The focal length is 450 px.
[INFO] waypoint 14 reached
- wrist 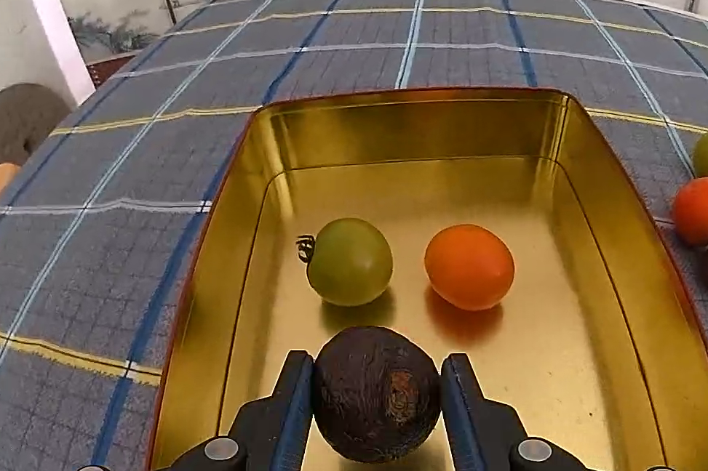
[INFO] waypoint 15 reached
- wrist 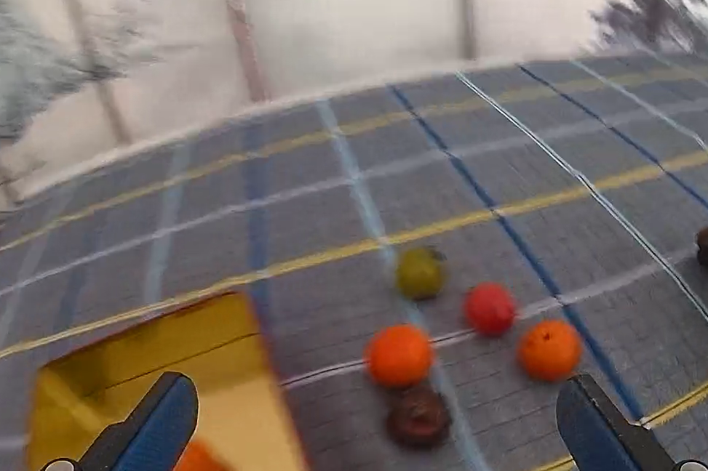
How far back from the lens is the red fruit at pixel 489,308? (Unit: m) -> Approximately 0.277 m.
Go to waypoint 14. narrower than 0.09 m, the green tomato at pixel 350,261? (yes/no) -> Yes.
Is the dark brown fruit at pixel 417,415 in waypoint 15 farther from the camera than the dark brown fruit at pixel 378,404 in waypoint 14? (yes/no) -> Yes.
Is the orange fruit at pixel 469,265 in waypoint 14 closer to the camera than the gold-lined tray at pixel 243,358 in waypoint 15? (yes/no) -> Yes.
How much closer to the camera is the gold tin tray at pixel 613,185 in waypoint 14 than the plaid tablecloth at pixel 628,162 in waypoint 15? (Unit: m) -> 0.234 m.
